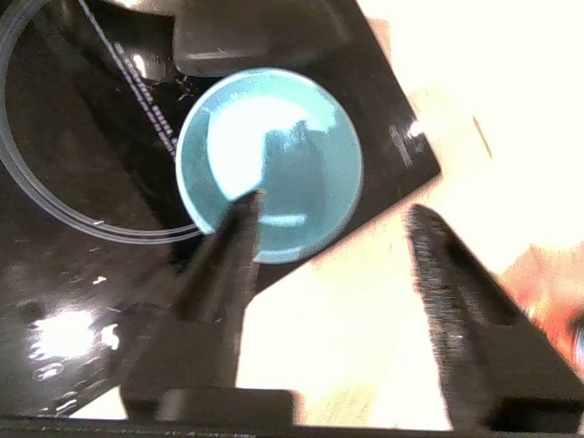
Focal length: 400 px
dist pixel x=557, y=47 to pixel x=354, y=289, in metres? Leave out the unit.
0.253
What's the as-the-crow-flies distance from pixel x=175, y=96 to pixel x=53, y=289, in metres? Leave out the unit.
0.165
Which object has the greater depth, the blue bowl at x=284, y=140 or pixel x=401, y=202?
pixel x=401, y=202
